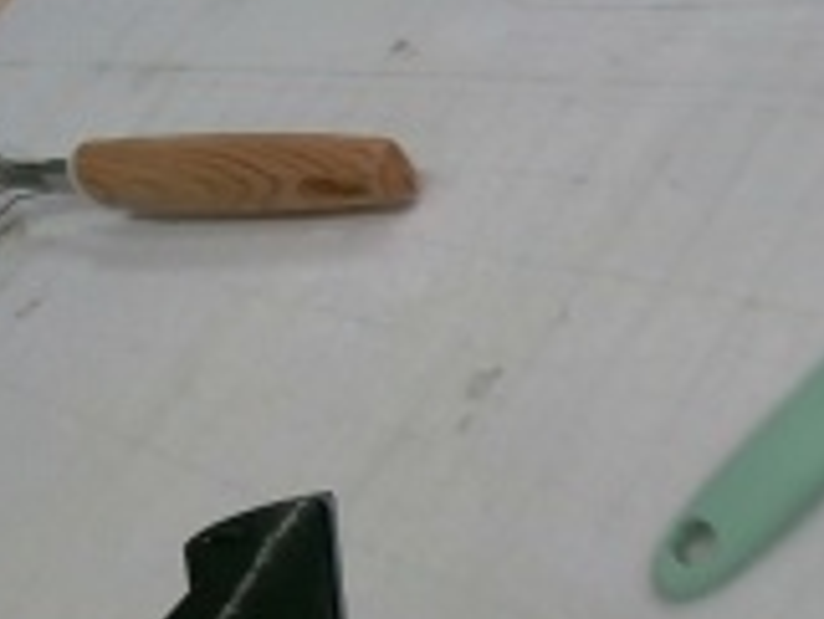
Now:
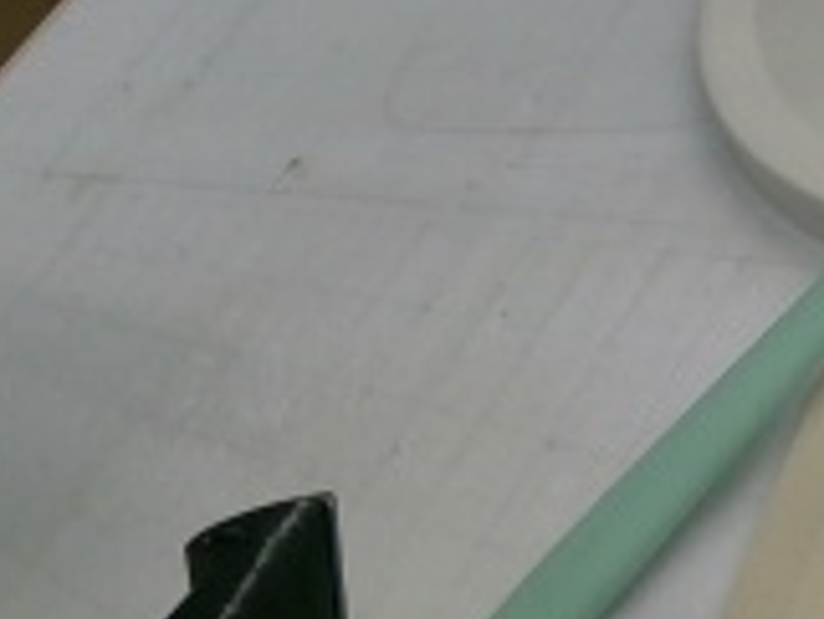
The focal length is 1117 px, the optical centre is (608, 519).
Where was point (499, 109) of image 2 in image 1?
out of view
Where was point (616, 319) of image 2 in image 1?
[811, 182]
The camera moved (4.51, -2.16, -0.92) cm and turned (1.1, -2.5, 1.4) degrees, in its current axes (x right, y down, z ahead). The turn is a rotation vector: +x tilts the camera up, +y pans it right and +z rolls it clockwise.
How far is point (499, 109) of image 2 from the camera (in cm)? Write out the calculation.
In image 1: out of view, so can't triangulate
Depth ≈ 28.9 cm
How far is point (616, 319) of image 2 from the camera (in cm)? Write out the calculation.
In image 1: (811, 182)
Lens distortion: small
Corrected for the turn = (811, 182) rotated by (-1.1, 2.5, -1.4) degrees = (852, 197)
Shift in x = 852 − 616 = 236 px
Pixels from centre = 852 − 608 = 244 px
Depth = (focal length × move right − pixels from centre × move ahead) / shift = (1117 × 4.51 − 244 × (-0.92)) / 236 = (5037.67 − (-224.48)) / 236 = 5262.15 / 236 = 22.3 cm
